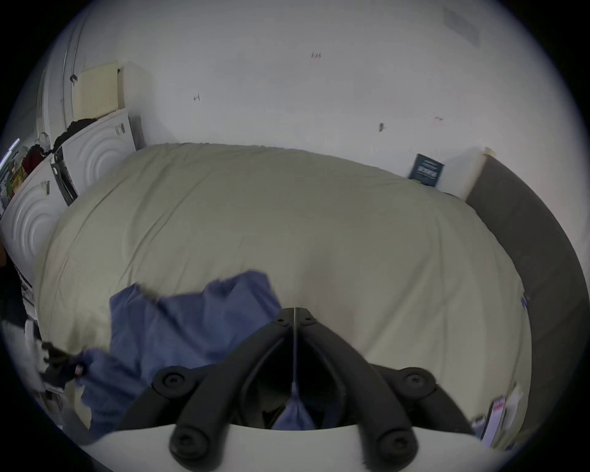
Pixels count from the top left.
**what's the real distance pixel column 375, row 233 to pixel column 418, row 343
[centimeters] Digits only.**
24.1

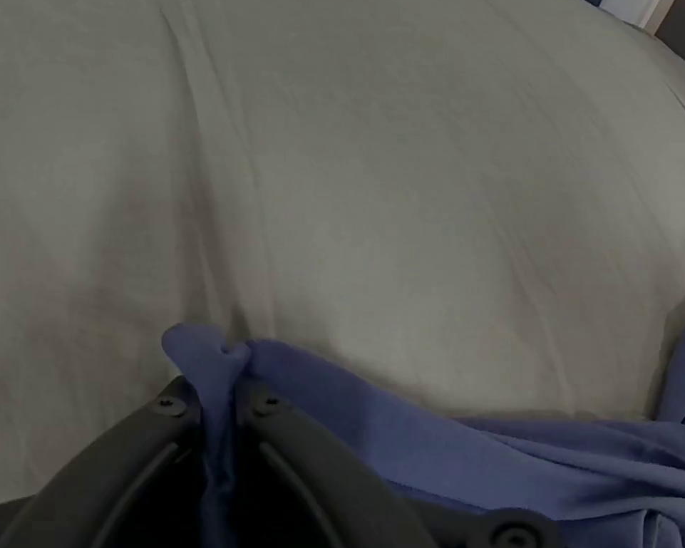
**what's the real distance pixel column 422, row 84 to pixel column 487, row 291
[centimeters] Digits only.**
13.1

